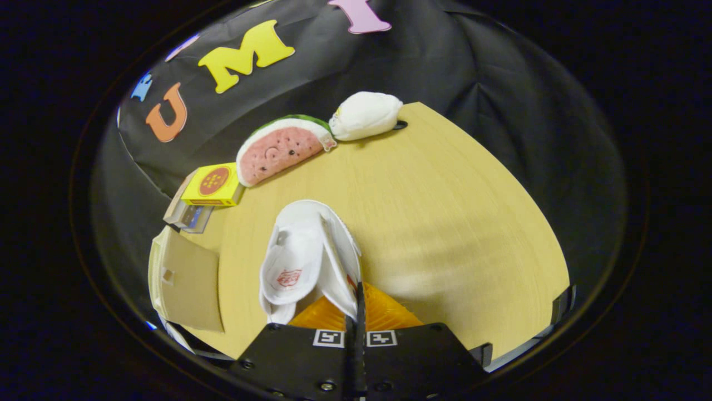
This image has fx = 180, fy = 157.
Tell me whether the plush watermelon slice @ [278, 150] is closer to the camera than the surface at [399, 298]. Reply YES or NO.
NO
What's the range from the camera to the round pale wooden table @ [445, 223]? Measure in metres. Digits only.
0.257
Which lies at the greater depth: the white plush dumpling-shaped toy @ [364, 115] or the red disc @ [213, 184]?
red disc
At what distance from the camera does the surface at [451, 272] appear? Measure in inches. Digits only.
8.1
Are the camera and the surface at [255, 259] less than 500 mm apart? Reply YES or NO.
YES
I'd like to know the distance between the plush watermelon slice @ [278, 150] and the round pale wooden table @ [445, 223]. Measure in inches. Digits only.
16.7
